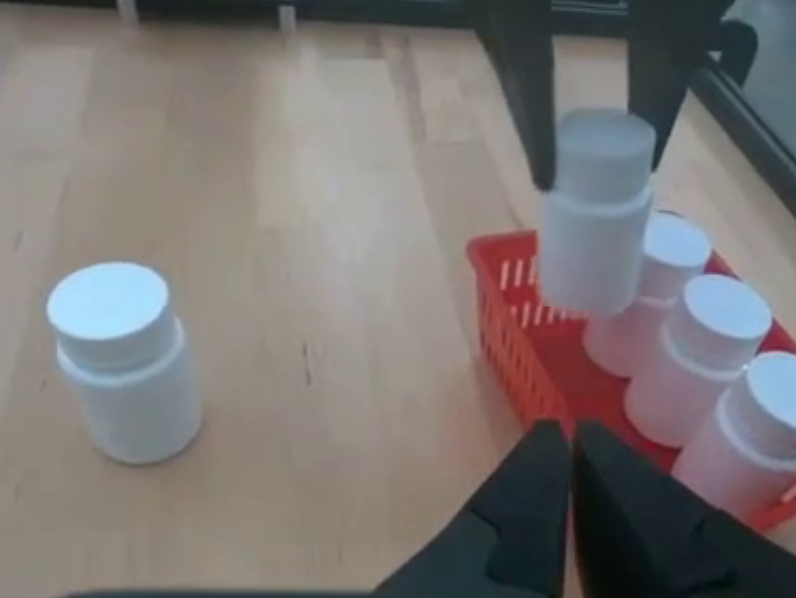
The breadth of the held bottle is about 39 millimetres.
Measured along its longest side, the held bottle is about 77 millimetres.
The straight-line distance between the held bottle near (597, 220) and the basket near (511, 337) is 64 millimetres.
